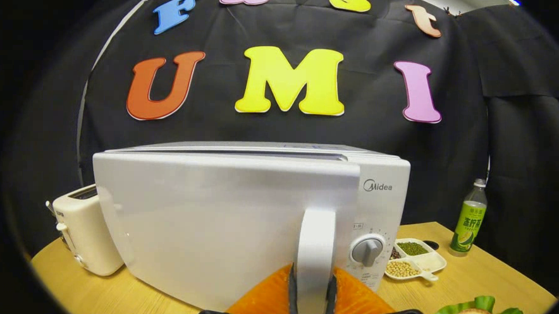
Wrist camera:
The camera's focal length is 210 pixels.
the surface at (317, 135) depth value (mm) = 572
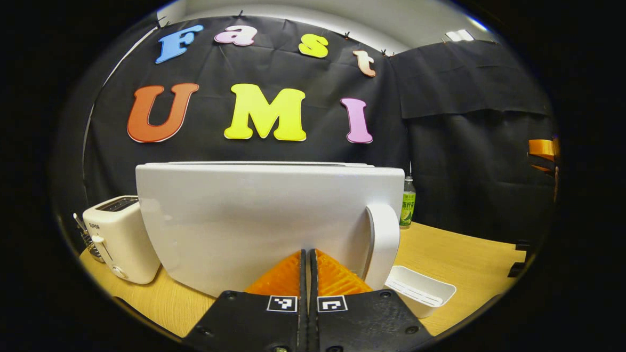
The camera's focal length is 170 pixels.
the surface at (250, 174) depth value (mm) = 122
